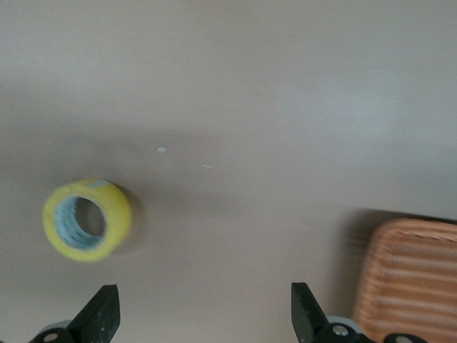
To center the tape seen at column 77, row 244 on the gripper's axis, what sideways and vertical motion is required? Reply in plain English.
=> Move the gripper 0.189 meters to the left and 0.053 meters down.
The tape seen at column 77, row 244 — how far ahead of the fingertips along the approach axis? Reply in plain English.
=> 0.231 meters more.
